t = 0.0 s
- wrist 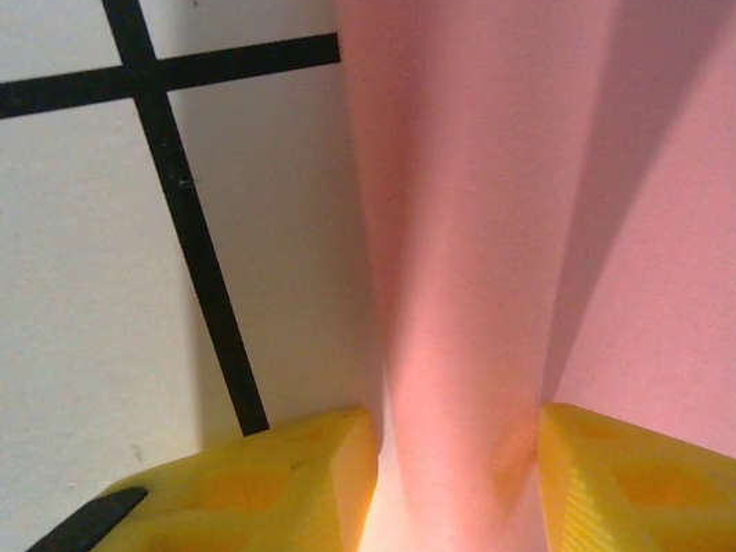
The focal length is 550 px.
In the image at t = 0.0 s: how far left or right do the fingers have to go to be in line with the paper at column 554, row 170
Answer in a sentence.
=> The left-right offset of the paper at column 554, row 170 with respect to the end effector is 0.017 meters to the right.
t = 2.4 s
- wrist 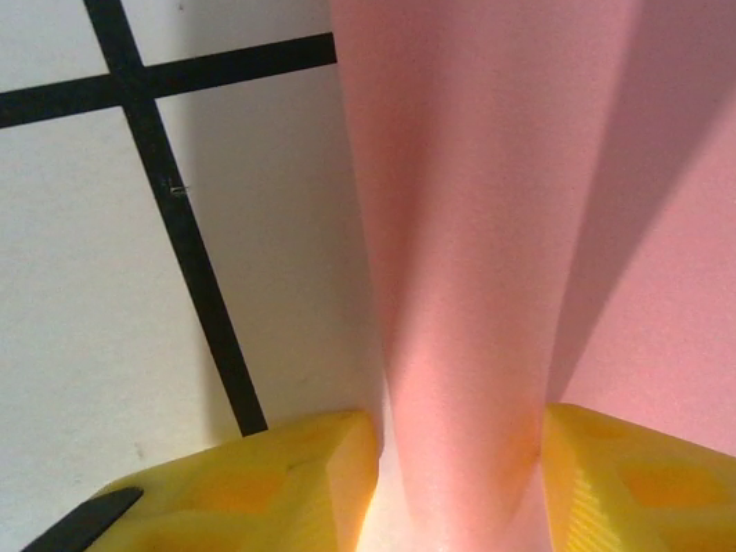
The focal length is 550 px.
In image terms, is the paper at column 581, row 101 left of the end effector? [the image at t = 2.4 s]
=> nope
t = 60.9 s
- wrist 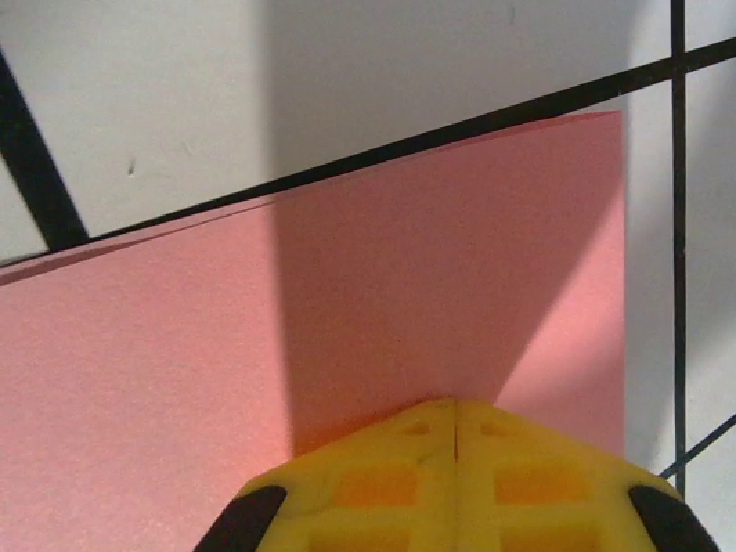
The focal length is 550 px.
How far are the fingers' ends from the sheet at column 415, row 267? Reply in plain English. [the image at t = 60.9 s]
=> Straight-line range from the fingertips to the sheet at column 415, row 267: 0.032 meters.
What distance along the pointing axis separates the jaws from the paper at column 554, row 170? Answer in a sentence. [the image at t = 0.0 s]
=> Ignoring sideways offset, the paper at column 554, row 170 is ahead of the fingertips along the tool axis by 0.016 meters.
